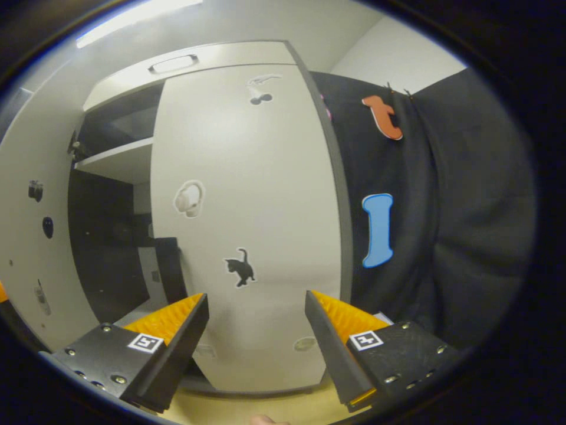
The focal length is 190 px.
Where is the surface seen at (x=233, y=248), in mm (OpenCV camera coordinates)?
(-58, 49, 214)

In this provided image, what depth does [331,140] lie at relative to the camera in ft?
0.78

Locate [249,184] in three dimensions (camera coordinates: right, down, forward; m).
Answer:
(-0.040, -0.038, 0.219)

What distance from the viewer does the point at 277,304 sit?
0.726ft

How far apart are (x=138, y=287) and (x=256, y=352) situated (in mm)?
409

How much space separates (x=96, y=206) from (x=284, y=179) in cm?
42.3

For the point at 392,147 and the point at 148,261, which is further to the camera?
the point at 392,147

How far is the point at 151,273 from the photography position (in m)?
0.43

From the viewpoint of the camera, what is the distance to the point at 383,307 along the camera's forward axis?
634mm

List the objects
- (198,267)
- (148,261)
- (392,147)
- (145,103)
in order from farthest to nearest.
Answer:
(392,147) > (148,261) > (145,103) > (198,267)

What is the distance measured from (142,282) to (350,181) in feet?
2.46

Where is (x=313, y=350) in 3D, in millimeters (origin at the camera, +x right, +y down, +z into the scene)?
(62, 256, 232)

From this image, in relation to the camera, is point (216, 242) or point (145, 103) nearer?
point (216, 242)

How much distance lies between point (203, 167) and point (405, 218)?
723 millimetres

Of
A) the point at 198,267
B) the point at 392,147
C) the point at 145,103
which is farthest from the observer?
the point at 392,147

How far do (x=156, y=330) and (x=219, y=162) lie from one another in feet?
0.68

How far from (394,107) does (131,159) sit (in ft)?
3.39

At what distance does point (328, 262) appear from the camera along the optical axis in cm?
23.2

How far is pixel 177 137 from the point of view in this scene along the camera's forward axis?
0.680ft

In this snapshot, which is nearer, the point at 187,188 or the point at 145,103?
the point at 187,188

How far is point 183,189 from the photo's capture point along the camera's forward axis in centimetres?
20.6

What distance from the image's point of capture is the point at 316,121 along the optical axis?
238mm

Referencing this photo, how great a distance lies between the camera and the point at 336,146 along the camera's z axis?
0.24m
